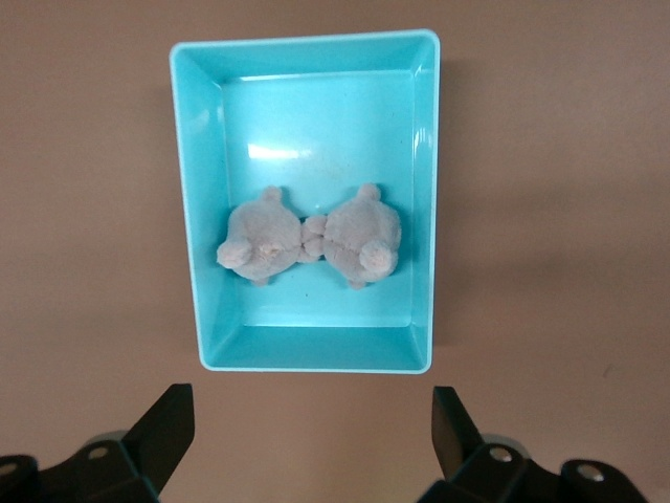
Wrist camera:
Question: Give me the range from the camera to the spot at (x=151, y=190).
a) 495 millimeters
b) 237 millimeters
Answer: a

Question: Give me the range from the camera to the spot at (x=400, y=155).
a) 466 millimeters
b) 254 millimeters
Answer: a

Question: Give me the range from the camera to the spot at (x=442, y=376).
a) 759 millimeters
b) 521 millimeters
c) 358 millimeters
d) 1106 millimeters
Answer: b

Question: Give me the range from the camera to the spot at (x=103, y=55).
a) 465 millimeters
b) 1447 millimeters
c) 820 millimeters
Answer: a

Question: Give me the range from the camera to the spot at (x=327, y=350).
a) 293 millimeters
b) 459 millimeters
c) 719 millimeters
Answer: b

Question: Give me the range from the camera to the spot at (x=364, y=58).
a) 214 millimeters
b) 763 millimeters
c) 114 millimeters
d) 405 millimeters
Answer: d

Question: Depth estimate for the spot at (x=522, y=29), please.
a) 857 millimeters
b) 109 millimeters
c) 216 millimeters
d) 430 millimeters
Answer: d

